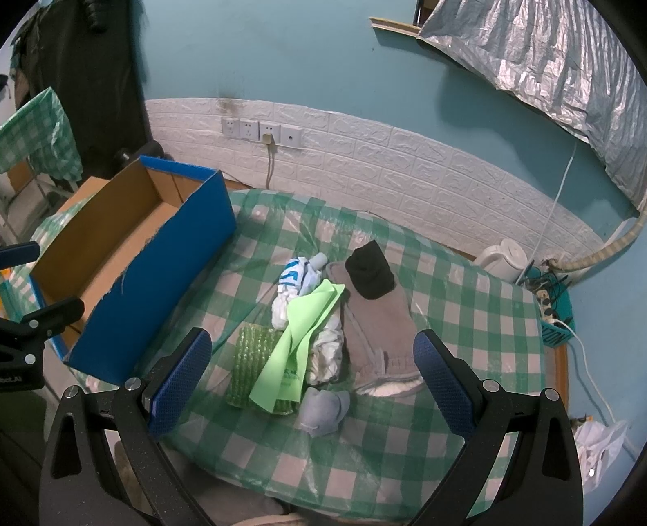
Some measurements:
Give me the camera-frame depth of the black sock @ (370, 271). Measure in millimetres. 307 mm
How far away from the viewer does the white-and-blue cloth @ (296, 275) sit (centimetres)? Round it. 31 cm
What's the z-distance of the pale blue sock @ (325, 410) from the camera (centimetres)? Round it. 22 cm
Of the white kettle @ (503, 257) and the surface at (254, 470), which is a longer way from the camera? The white kettle @ (503, 257)
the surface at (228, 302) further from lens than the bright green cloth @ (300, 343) Yes
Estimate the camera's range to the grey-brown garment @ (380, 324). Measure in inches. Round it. 12 in
